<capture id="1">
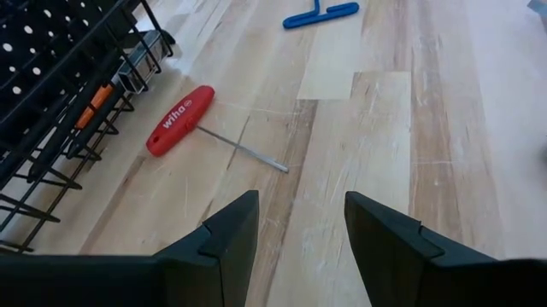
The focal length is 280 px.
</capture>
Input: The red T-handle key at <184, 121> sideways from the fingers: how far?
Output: Left by 8.9cm
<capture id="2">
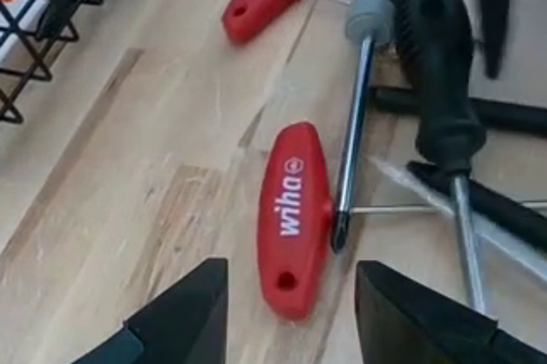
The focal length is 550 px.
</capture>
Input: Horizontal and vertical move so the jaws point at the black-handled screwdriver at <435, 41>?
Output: Right by 6.0cm / up by 3.8cm
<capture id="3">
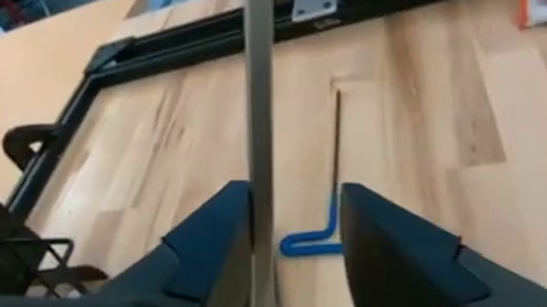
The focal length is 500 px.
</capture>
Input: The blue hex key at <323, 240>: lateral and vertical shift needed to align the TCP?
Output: Right by 3.9cm / down by 14.5cm
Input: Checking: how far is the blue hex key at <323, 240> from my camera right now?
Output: 35.0cm
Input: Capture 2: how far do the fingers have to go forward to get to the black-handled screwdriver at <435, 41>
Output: 11.2cm
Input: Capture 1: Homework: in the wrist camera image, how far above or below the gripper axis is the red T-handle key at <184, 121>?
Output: Up by 0.4cm
